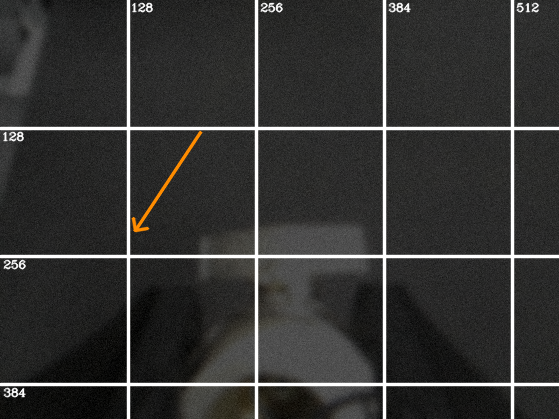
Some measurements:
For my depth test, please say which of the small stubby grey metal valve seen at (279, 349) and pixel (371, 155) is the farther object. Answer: Pixel (371, 155).
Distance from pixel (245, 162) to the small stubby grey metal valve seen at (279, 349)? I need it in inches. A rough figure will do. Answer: 18 in.
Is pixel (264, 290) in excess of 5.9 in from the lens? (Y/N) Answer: N.
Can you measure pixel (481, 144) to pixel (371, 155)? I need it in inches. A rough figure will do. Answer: 6 in.
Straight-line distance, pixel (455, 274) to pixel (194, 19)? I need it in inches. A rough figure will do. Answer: 22 in.
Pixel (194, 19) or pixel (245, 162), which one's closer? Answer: Pixel (245, 162).
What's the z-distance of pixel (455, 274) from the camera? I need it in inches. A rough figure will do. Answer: 18 in.
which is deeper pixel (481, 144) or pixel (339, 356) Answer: Pixel (481, 144).
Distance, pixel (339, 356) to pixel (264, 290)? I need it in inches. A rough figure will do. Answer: 1 in.
